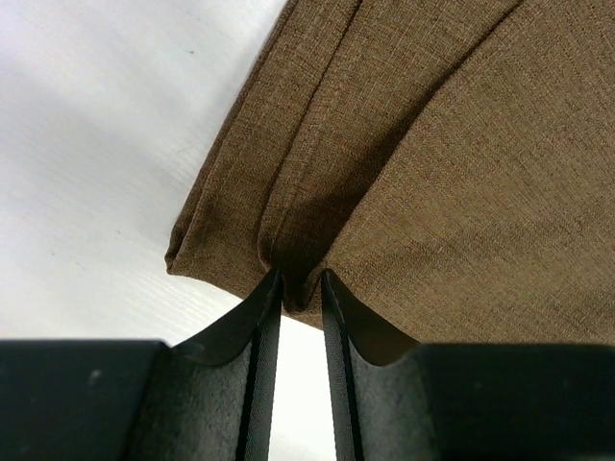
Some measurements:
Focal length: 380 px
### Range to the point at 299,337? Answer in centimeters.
~19.7 centimeters

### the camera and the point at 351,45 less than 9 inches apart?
Yes

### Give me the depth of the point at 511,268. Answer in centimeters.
~17.7 centimeters

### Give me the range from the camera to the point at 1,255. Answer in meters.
~0.159 meters

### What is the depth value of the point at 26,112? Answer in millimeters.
~134 millimeters

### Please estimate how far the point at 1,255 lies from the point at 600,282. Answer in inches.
~11.0 inches

